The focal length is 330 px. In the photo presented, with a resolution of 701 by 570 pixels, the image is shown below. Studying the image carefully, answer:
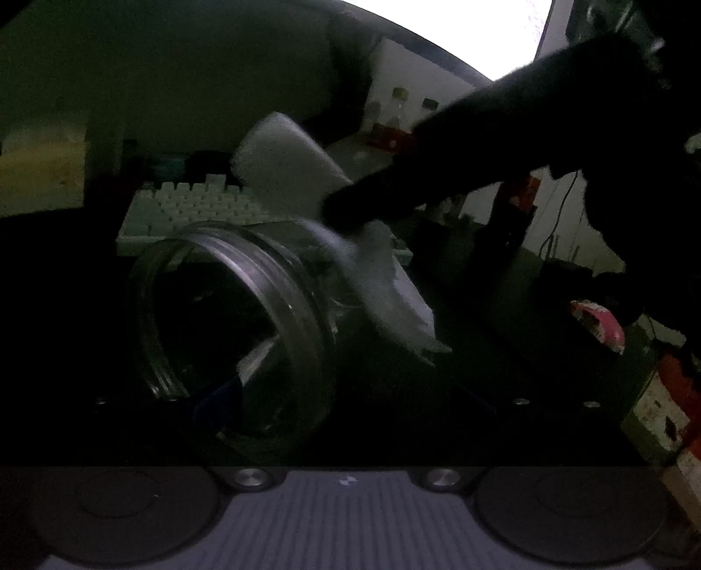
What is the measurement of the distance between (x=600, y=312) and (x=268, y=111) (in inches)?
27.59

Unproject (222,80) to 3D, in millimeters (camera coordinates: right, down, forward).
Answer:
(-233, -389, 454)

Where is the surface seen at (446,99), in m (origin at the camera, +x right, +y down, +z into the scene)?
(0.211, -0.471, 0.648)

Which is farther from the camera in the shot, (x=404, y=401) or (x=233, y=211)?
(x=233, y=211)

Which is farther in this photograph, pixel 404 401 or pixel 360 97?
pixel 360 97

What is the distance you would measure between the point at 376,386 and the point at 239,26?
2.002 ft

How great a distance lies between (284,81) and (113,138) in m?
0.33

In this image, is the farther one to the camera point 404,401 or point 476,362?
point 476,362

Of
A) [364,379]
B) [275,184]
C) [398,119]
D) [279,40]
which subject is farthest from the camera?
[398,119]

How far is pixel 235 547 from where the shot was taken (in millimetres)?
40

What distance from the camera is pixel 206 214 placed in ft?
1.05

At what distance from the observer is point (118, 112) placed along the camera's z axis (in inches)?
15.41

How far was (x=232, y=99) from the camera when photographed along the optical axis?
48.3 cm

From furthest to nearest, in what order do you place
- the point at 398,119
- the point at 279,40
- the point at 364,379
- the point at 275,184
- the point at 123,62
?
the point at 398,119
the point at 279,40
the point at 123,62
the point at 364,379
the point at 275,184

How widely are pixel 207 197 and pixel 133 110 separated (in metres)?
0.29

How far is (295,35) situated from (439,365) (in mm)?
603

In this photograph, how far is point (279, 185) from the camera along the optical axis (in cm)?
18.1

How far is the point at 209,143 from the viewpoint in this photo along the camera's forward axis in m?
0.51

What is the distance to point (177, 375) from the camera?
0.487 feet

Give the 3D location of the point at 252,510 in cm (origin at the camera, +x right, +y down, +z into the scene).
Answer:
(-1.9, 3.8, 5.0)

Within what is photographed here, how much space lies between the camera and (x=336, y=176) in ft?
0.58

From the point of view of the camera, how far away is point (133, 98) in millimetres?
392

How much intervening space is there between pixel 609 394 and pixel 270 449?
40.3 centimetres
